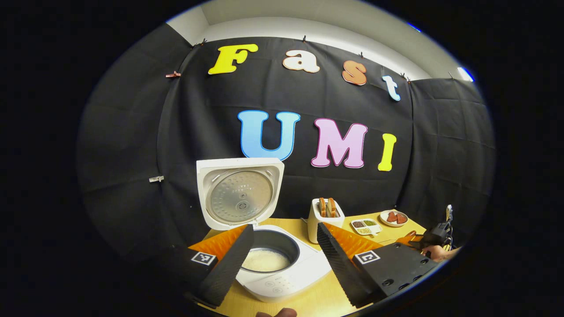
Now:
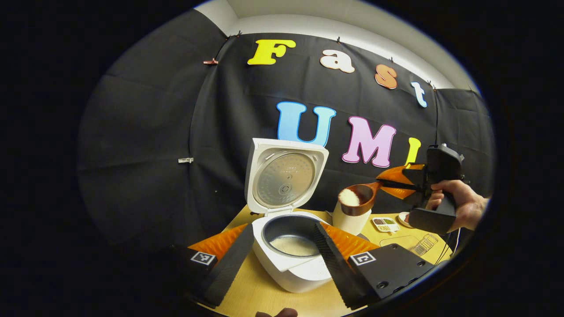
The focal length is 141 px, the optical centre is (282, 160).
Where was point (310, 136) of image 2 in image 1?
[274, 145]
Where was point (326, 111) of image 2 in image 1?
[290, 116]
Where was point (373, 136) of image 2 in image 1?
[343, 137]
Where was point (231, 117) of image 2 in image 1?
[194, 132]
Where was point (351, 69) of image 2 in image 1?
[316, 69]
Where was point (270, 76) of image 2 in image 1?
[231, 85]
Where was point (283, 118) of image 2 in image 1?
[245, 128]
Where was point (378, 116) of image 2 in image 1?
[347, 116]
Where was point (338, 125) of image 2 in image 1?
[304, 130]
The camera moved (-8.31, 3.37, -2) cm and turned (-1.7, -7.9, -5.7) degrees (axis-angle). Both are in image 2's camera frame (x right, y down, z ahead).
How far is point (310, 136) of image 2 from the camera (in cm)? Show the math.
Match in image 1: (274, 145)
Lens distortion: small
With the camera's turn undone = (274, 145) rotated by (1.7, 7.9, 5.7) degrees = (295, 141)
Shift in x = 295 - 310 = -15 px
Pixels from centre = 295 - 282 = 13 px
Depth = (focal length × move right - pixels from centre × move ahead) / shift = (141 × (-8.31) - 13 × (-2)) / (-15) = (-1171.71 - (-26)) / (-15) = -1145.71 / (-15) = 76.4 cm
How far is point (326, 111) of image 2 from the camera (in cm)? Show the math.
Match in image 1: (290, 116)
Lens distortion: too large to triangulate
Depth by eye ≈ 72.5 cm
